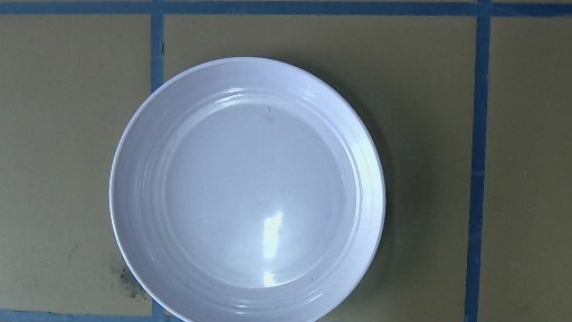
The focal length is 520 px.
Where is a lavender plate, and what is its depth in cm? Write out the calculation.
Location: (247, 197)
Edge pixels: (110, 197), (384, 197)
Size in the image = 384 − 110 = 274 px
Physical size ≈ 20.0 cm
Depth = focal length × physical size / size in the image = 520 × 20.0 / 274 = 38.0 cm
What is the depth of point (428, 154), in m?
0.383
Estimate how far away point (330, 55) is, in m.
0.383
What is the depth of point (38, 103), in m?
0.401
